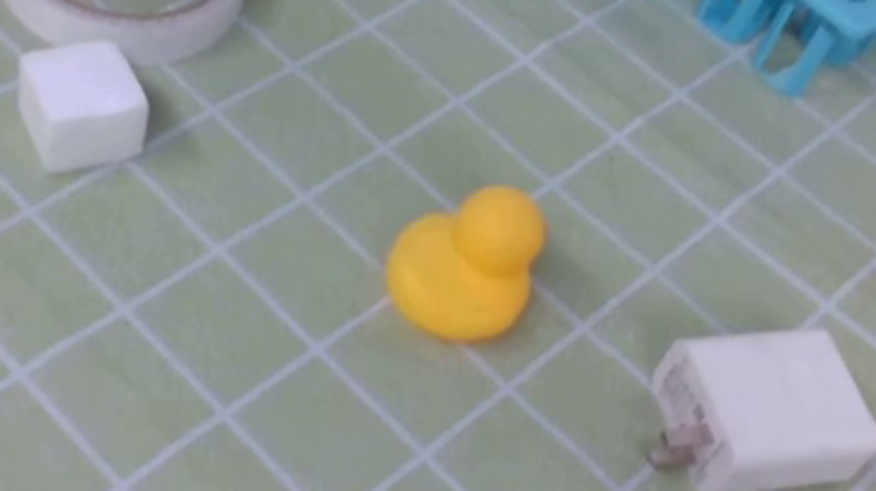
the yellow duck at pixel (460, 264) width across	2.0 in
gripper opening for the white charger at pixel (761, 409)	2.4 in
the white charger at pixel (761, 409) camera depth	17.7 in
